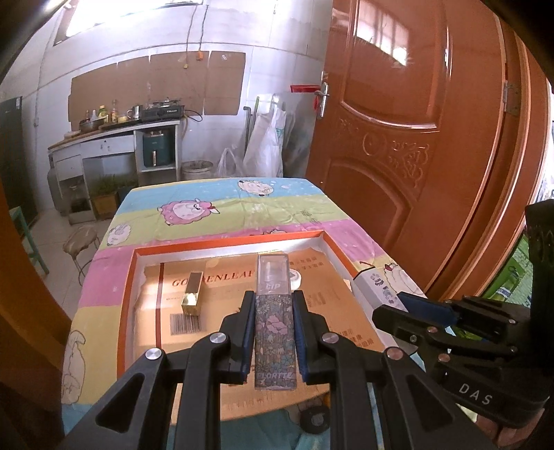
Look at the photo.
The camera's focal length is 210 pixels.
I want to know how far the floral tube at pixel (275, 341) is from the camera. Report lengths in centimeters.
about 10 centimeters
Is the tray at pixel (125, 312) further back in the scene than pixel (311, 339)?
yes
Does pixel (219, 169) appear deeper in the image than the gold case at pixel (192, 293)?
yes
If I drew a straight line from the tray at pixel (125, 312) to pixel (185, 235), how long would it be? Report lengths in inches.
about 7 inches
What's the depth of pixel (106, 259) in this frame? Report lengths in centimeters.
about 26 centimeters
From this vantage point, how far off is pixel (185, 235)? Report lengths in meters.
about 0.35 meters
